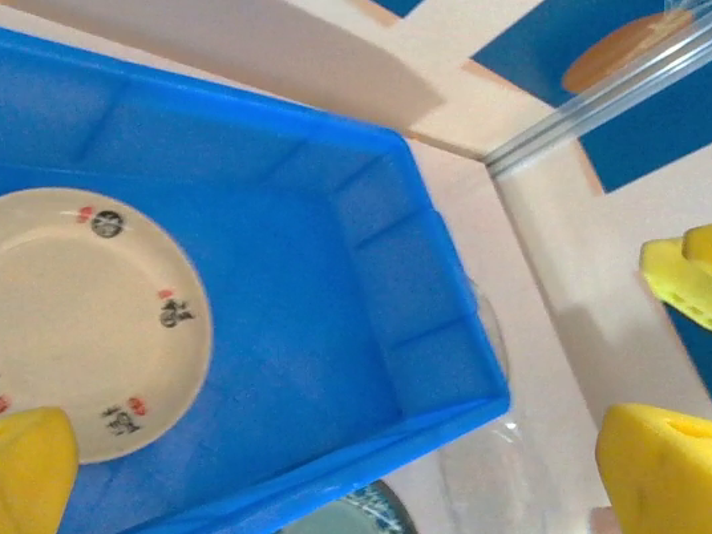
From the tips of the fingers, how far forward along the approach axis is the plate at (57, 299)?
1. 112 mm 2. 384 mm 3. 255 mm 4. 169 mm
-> 4
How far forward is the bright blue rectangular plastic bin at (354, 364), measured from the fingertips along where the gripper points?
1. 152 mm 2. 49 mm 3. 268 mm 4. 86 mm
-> 3
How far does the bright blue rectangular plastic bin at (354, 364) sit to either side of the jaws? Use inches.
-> Right: 0.7 in.
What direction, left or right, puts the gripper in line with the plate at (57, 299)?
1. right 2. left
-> 2
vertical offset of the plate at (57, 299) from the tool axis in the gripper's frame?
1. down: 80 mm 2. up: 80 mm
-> 1
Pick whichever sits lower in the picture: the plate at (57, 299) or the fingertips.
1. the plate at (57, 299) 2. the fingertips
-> 2
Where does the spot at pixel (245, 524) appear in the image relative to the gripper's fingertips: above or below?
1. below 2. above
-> 1
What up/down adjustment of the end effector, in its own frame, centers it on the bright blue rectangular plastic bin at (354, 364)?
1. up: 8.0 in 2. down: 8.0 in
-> 2
